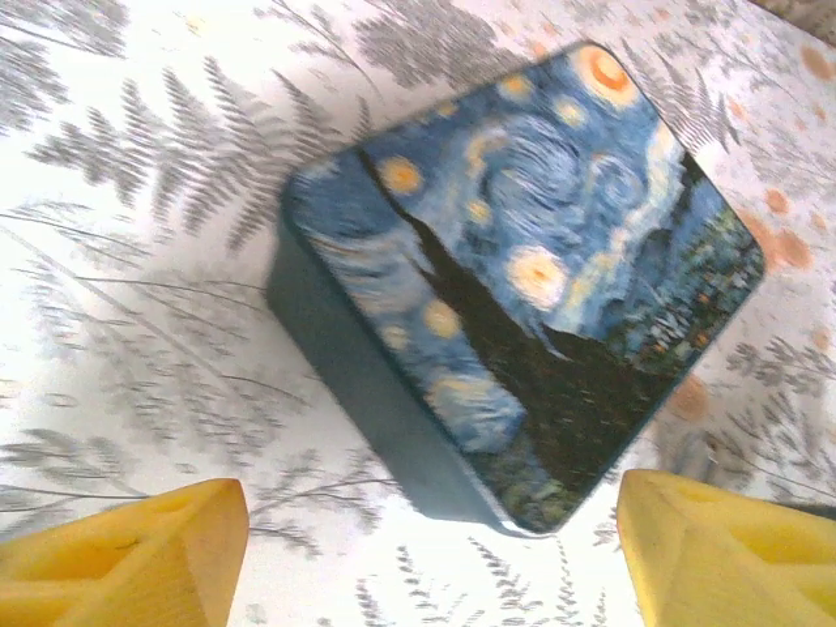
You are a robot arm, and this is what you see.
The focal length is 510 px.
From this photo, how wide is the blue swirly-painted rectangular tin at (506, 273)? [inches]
about 4.9 inches
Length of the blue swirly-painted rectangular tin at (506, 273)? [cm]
about 18.0 centimetres
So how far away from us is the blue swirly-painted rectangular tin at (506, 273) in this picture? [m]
about 0.163 metres
